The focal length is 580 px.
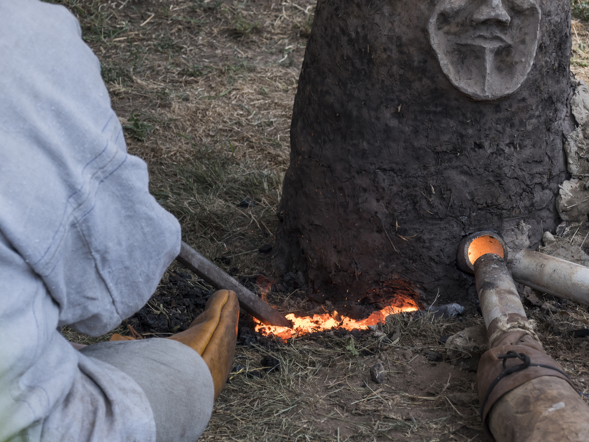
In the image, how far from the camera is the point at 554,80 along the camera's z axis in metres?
2.52

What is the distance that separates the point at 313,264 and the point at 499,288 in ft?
3.15

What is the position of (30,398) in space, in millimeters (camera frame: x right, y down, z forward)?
(-550, 371, 1201)

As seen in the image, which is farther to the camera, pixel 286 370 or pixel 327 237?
pixel 327 237

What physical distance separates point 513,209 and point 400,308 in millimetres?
696

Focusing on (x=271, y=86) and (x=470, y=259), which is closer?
(x=470, y=259)

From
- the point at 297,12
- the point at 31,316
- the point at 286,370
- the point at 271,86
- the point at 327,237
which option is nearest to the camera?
the point at 31,316

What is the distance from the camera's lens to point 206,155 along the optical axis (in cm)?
444

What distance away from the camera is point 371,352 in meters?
2.44

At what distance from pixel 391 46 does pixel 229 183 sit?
193 cm

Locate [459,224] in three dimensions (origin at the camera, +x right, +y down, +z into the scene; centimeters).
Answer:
(75, 2, 263)

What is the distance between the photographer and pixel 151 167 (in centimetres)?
431

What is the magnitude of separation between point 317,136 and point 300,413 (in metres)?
1.28

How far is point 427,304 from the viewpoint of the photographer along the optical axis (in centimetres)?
273

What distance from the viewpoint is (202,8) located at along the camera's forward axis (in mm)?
6477

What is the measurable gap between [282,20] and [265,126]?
216 cm

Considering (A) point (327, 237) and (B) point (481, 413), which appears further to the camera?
(A) point (327, 237)

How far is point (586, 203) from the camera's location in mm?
2779

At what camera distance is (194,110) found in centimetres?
505

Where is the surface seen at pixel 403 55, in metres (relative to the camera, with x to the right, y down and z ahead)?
(0.44, -0.68, 2.36)

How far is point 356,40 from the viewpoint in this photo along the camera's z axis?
2.44m

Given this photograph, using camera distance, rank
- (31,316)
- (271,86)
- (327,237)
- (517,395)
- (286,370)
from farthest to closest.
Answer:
1. (271,86)
2. (327,237)
3. (286,370)
4. (517,395)
5. (31,316)

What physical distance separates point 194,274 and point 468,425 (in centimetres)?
174
